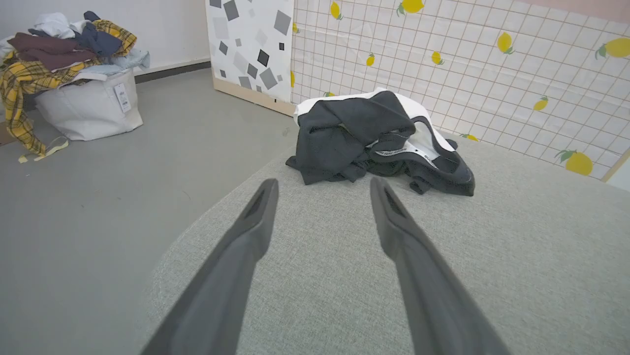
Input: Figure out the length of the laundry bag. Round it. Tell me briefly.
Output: Looks like 0.38 m.
